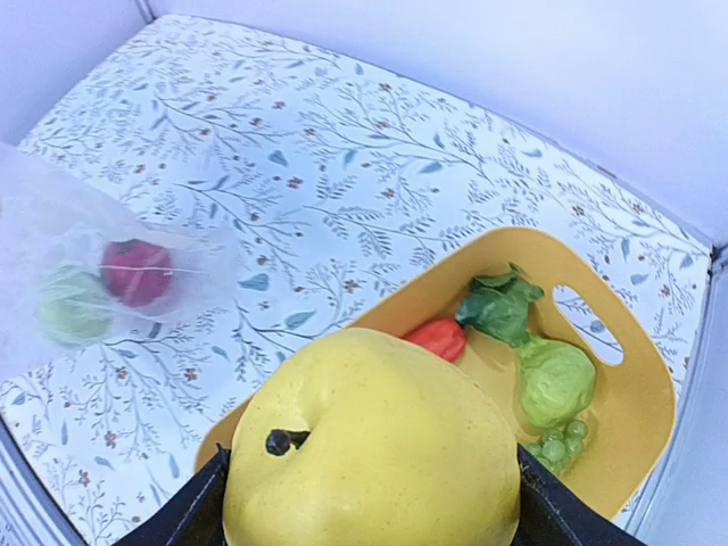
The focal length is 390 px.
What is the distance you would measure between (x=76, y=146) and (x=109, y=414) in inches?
17.73

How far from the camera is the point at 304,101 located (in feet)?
1.595

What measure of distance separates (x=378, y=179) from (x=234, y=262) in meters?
0.181

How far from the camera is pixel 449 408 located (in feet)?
0.223

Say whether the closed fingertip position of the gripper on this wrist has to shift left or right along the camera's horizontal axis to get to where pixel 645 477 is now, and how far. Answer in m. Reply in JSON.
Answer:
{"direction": "right", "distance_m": 0.180}

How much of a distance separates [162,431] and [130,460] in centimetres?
5.2

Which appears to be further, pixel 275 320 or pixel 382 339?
pixel 275 320

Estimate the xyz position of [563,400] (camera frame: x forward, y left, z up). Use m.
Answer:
(0.254, -0.149, -0.098)

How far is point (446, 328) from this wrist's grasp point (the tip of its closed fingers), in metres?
0.226

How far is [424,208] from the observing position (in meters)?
0.406

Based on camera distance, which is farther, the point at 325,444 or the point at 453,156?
the point at 453,156

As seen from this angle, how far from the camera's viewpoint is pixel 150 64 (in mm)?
571

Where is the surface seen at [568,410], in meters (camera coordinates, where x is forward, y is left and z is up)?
(0.254, -0.154, -0.106)

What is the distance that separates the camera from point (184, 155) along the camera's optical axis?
46.1 centimetres

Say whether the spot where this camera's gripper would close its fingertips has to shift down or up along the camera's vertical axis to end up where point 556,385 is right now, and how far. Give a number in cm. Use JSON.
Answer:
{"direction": "down", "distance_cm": 3.4}

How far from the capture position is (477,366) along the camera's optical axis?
333mm

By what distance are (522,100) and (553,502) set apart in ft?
1.607

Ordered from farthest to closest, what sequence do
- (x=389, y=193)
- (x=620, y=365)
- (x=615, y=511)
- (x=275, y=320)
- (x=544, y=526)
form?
(x=389, y=193) → (x=275, y=320) → (x=620, y=365) → (x=615, y=511) → (x=544, y=526)

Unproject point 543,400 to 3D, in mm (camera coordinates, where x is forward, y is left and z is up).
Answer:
(261, -134, -99)

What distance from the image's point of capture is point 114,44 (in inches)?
25.72

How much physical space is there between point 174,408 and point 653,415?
1.357 feet

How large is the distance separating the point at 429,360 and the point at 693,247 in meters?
0.498

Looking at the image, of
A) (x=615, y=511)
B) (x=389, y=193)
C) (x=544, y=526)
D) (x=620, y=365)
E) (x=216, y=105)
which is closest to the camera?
(x=544, y=526)

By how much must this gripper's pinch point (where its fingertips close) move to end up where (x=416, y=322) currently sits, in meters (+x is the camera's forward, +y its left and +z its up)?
(0.213, -0.040, 0.011)

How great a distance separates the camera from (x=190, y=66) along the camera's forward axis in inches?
21.64

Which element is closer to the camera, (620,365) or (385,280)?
(620,365)

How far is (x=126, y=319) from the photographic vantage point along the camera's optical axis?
33.4cm
